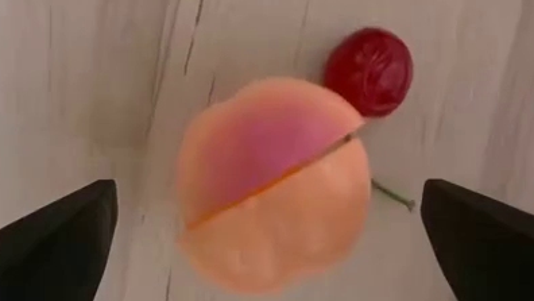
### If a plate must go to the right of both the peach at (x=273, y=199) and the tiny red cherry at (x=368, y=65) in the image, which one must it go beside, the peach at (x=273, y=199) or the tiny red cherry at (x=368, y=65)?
the tiny red cherry

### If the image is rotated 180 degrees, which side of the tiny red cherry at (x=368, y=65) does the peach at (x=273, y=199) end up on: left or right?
right

